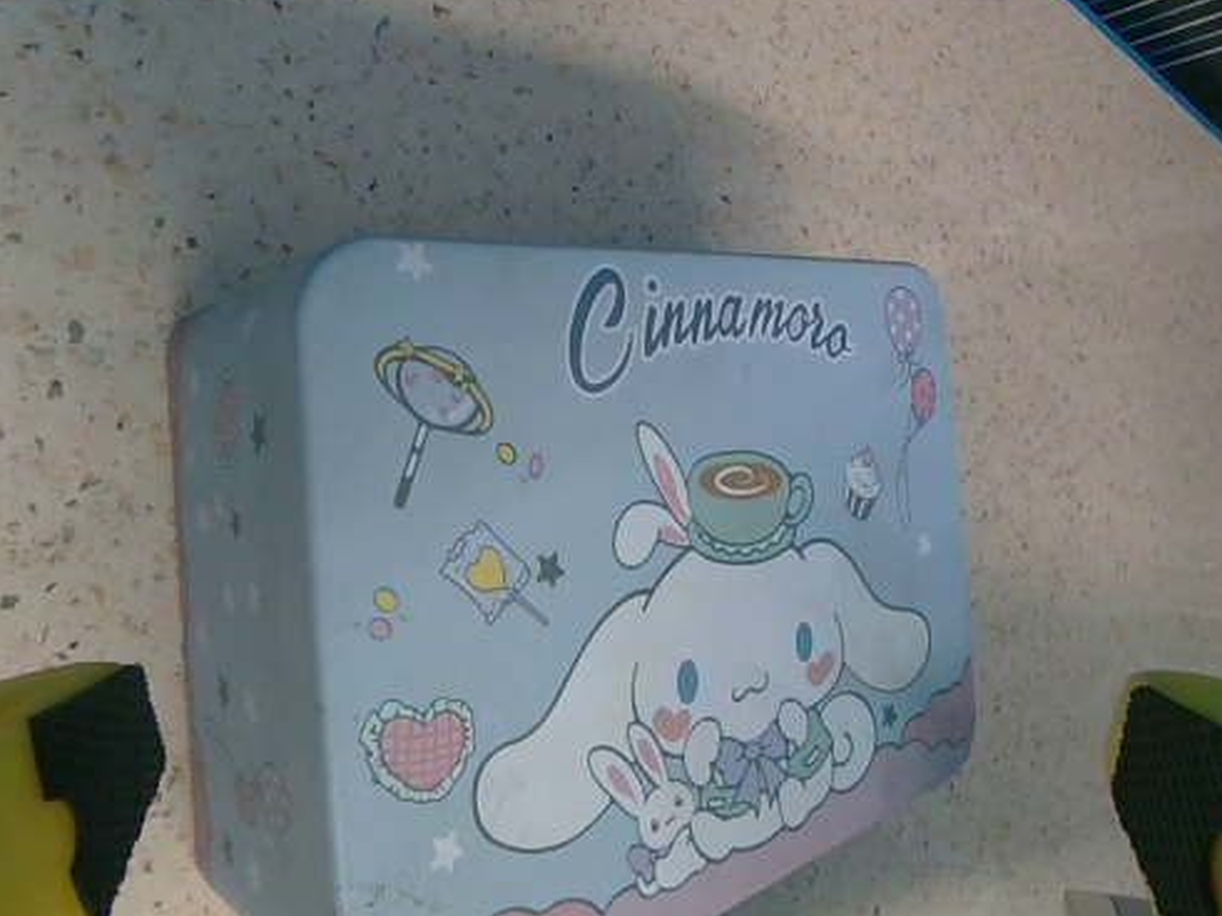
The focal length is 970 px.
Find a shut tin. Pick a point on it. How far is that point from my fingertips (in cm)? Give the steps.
Where the fingertips would meet: at (625, 718), depth: about 9.3 cm
Shut tin: at (566, 588), depth: about 16.7 cm
Forward = object depth - fingertip depth = 16.7 - 9.3 = 7.4 cm
Right of the fingertips: about -0.9 cm
Down from the fingertips: about 0.5 cm
Total distance = sqrt(forward^2 + right^2 + down^2) = sqrt(7.4^2 + (-0.9)^2 + 0.5^2) = 7.5 cm
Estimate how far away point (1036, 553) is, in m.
0.424
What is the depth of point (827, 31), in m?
0.357
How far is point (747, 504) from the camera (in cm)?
19.8
